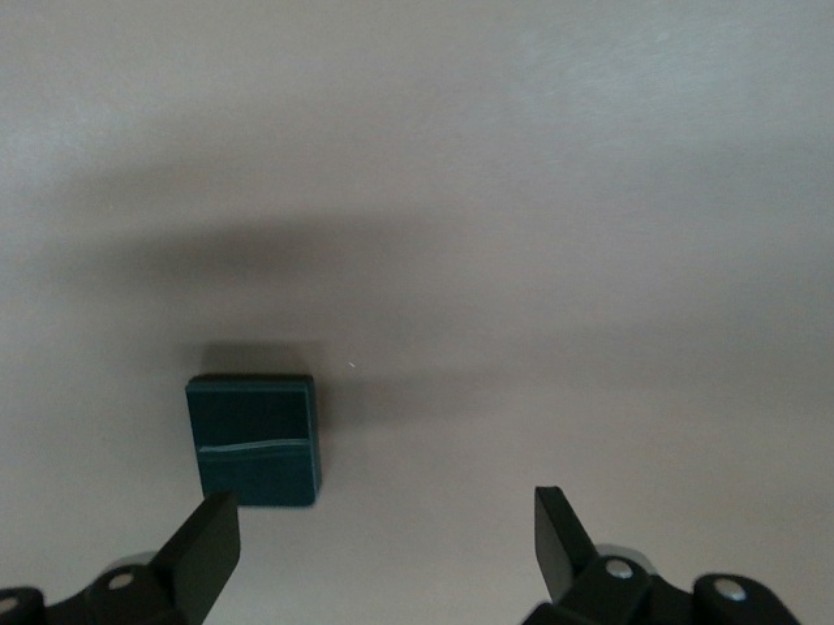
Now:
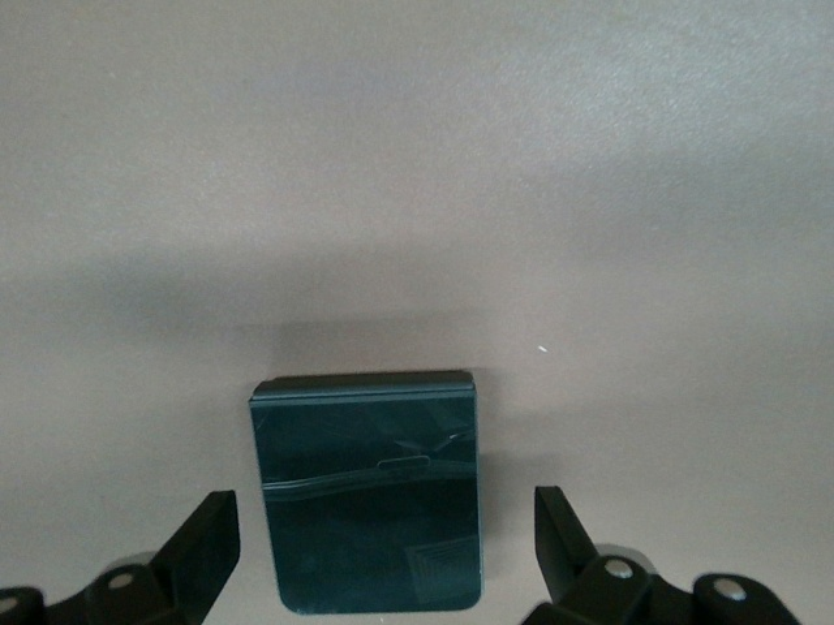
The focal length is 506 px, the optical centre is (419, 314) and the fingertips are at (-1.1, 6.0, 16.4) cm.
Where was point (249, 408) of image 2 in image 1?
[185, 393]
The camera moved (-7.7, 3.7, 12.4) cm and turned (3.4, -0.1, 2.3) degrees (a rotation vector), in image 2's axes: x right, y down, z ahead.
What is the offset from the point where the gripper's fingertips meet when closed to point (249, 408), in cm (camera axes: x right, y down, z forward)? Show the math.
In image 1: (185, 393)
Lens distortion: small
Without the rotation = (185, 393) rotated by (-3.4, 0.1, -2.3) degrees = (187, 433)
Parallax in x = 187 - 249 = -62 px
Pixels from centre = 187 - 419 = -232 px
Depth = (focal length * move right - pixels from centre * move ahead) / parallax = (506 * (-7.7) - (-232) * 12.4) / (-62) = (-3896.2 - (-2876.8)) / (-62) = -1019.4 / (-62) = 16.4 cm
Right of the camera = (x - centre x) * depth / focal length = (249 - 419) * 16.4 / 506 = -5.5 cm
Down from the camera = (y - centre y) * depth / focal length = (408 - 314) * 16.4 / 506 = 3.0 cm
From the fingertips = (right, down, depth) - fingertips = (-5.5, 3.0, 16.4) - (-1.1, 6.0, 16.4) = (-4.4, -3.0, 0.0) cm
Is that point where the fingertips would close? no
